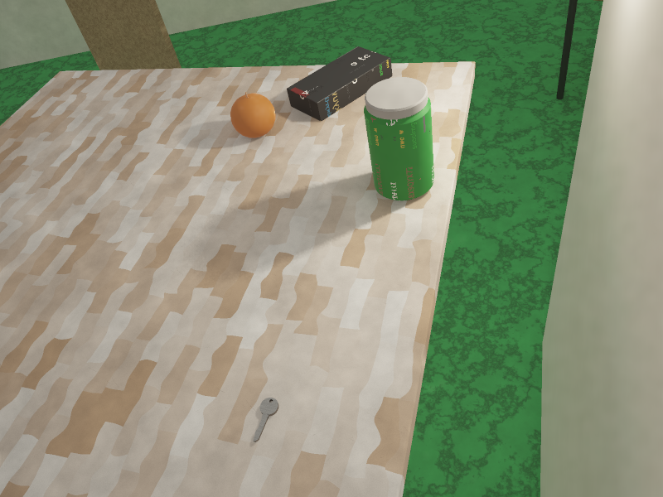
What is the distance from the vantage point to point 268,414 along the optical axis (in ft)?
1.93

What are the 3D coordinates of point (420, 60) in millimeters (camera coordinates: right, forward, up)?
(442, 2786, 932)

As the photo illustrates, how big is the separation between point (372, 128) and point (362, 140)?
0.626 ft

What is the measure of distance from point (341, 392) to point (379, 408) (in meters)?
0.04

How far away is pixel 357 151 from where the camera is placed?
0.89m

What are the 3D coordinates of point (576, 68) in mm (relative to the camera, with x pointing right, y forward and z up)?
(1096, 2512, 807)

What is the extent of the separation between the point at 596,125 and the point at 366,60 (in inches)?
15.90

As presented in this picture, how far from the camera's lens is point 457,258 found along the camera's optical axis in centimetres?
185.3

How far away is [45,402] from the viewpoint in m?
0.65

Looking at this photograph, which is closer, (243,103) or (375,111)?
(375,111)

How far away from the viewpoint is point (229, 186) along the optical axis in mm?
881

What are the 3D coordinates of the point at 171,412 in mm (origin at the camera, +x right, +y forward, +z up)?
(-176, 615, -179)

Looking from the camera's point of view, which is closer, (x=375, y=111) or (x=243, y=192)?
(x=375, y=111)

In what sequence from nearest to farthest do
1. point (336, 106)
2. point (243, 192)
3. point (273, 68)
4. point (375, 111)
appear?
point (375, 111), point (243, 192), point (336, 106), point (273, 68)

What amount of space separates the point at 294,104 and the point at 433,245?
42.6 cm

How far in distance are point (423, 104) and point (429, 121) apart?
0.096 feet

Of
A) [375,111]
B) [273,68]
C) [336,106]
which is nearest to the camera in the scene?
[375,111]

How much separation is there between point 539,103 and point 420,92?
1885 millimetres

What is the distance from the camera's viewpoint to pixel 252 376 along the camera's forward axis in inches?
24.79

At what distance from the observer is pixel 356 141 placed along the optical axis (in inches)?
35.79

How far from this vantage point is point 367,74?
987mm

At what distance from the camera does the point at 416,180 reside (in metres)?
0.76

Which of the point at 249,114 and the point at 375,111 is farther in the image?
the point at 249,114
